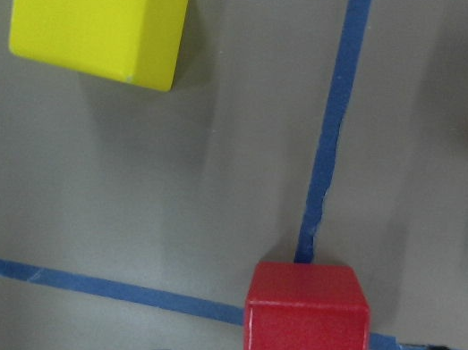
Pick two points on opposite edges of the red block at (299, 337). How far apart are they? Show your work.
Real size: about 4.9 cm
Endpoints: (244, 334), (367, 342)
Apparent size = sqrt((367 - 244)^2 + (342 - 334)^2) = 123 px
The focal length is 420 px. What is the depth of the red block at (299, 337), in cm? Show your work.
Distance from the camera = focal length * real size / apparent size = 420 * 4.9 / 123 = 16.7 cm
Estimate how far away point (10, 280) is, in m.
0.23
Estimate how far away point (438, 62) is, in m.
0.19
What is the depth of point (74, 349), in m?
0.23
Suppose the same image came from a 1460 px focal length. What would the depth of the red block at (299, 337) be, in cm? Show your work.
Distance from the camera = focal length * real size / apparent size = 1460 * 4.9 / 123 = 58.2 cm
